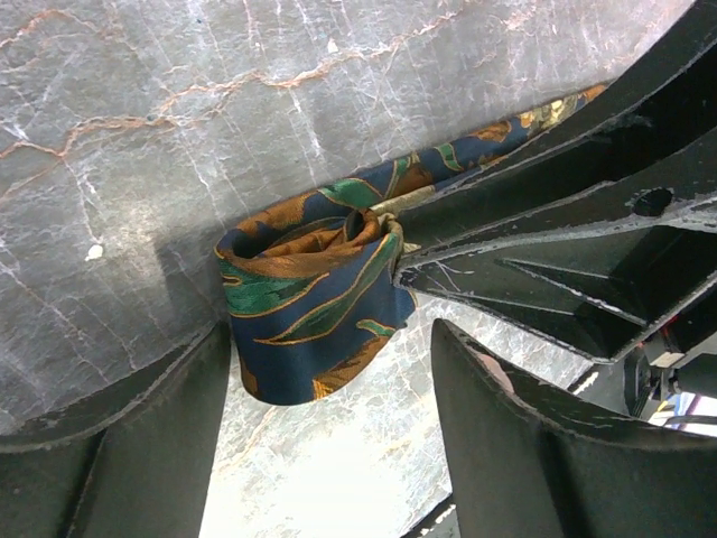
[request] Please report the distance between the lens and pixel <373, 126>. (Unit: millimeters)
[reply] 188 mm
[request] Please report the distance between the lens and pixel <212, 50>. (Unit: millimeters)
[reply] 141 mm
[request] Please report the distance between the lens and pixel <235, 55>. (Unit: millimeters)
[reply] 146 mm
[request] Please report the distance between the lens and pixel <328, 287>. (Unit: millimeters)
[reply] 132 mm
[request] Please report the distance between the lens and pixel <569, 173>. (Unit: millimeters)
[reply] 162 mm
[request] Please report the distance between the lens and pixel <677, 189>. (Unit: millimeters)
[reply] 124 mm
